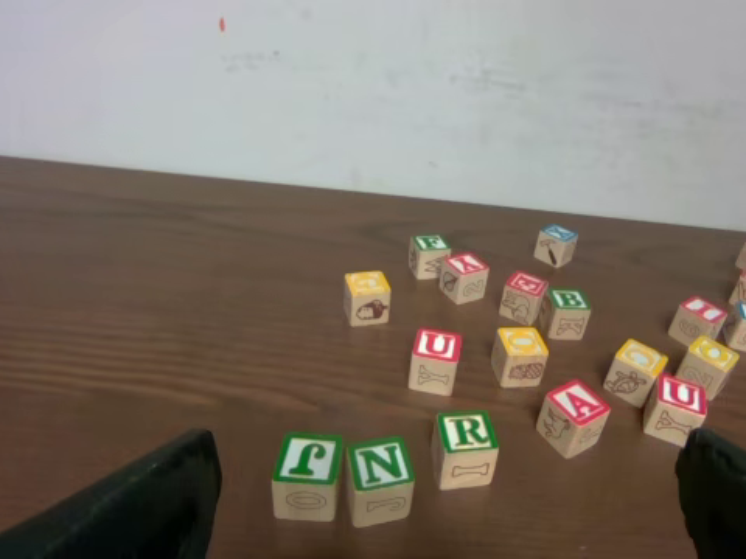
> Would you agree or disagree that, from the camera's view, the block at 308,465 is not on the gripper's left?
disagree
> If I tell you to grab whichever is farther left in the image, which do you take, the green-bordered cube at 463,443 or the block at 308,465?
the block
